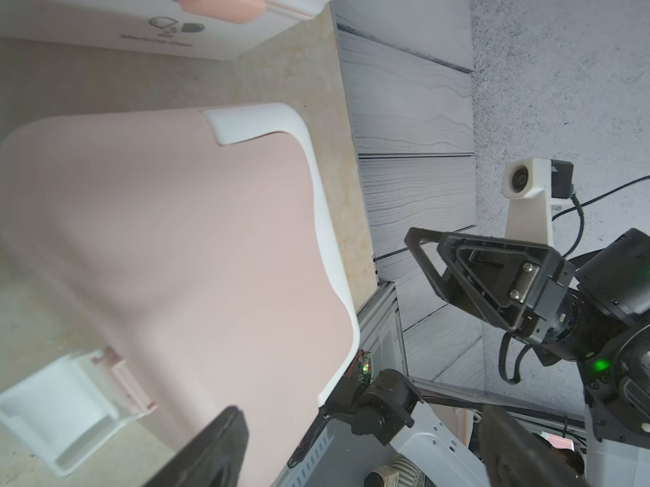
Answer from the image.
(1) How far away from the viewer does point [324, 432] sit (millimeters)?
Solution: About 465 mm.
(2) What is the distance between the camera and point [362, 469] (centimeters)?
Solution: About 56.9 cm.
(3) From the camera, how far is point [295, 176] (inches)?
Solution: About 7.6 in.
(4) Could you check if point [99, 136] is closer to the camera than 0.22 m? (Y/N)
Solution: Y.
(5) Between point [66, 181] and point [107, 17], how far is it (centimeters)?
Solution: About 12.9 cm.
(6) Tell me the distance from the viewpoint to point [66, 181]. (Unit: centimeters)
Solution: About 12.2 cm.
